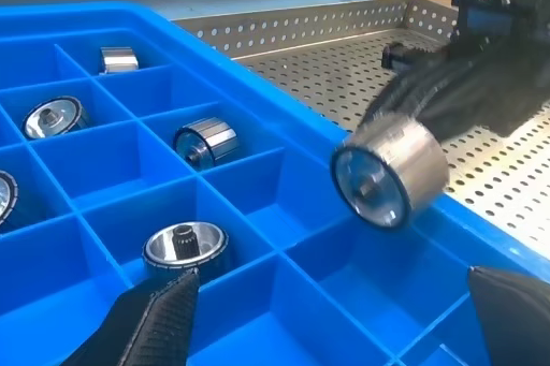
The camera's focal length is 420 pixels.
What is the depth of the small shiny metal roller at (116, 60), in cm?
25.9
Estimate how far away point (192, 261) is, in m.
0.163
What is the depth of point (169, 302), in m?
0.084
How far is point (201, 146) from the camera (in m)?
0.215
